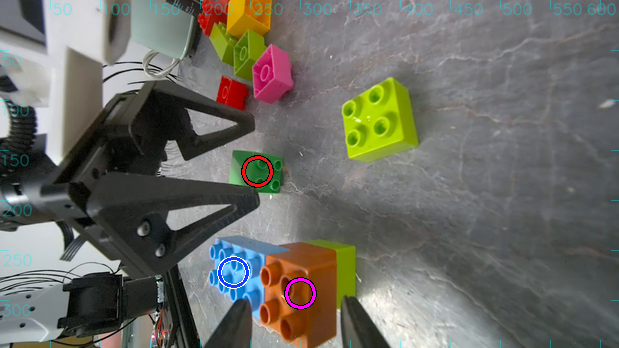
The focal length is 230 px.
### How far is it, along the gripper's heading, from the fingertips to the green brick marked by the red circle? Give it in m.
0.112 m

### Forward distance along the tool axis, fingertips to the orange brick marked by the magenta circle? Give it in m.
0.007 m

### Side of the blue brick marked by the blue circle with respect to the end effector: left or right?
left

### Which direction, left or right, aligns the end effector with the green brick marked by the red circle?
left

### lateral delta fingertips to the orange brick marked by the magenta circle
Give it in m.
right 0.002 m

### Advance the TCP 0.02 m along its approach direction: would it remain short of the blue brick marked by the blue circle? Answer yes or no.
yes

